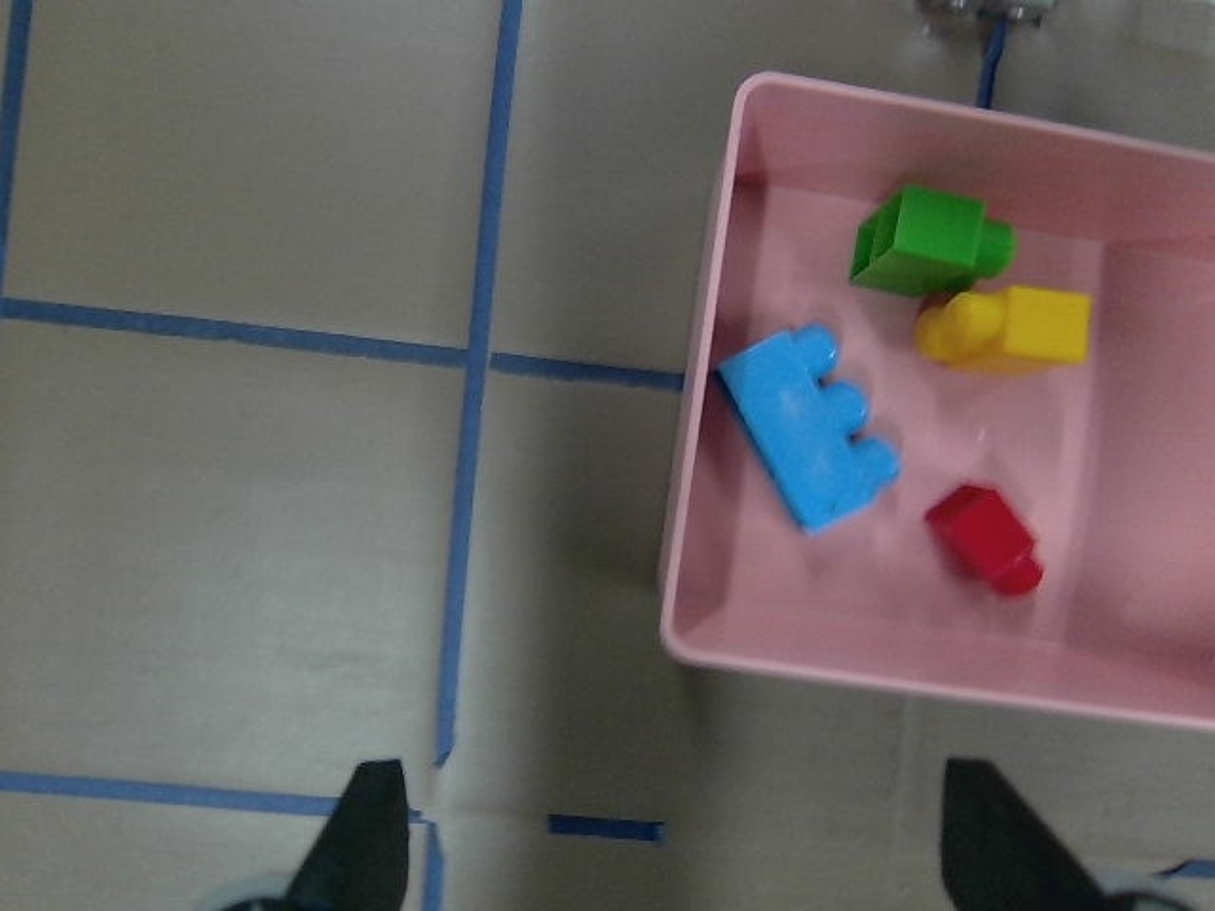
The red block at <972, 520> wider than 3 in? Yes or no?

No.

Which way must the box at <1098, 446> move to be centred horizontally in the photo, right or left?

Left.

Picture the camera frozen in place: which way must the red block at <972, 520> move to reach the horizontal centre of the image?

Left.

